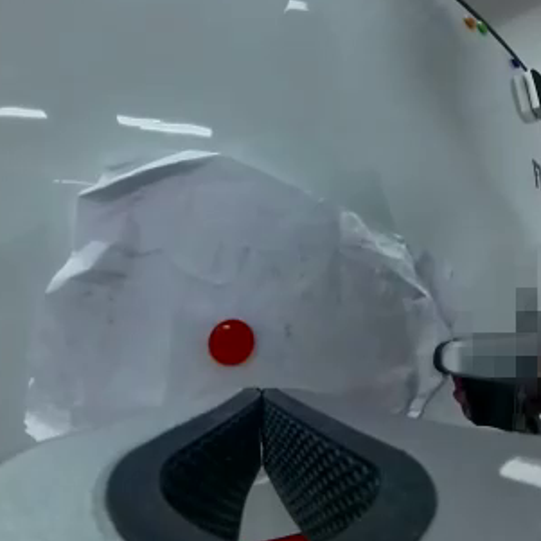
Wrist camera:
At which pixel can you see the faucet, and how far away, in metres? This image doesn't seem to have a faucet in it.
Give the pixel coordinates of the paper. (x=209, y=254)
